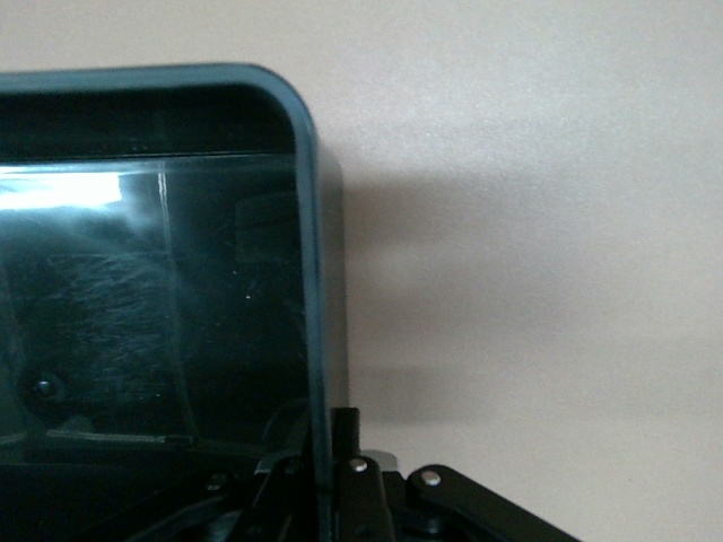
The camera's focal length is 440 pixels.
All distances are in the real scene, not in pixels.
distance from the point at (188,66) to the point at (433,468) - 0.107 m.
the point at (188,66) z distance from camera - 0.081 m.
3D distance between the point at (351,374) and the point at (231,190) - 0.098 m.
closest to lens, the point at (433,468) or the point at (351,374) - The point at (433,468).
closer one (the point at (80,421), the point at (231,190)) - The point at (231,190).
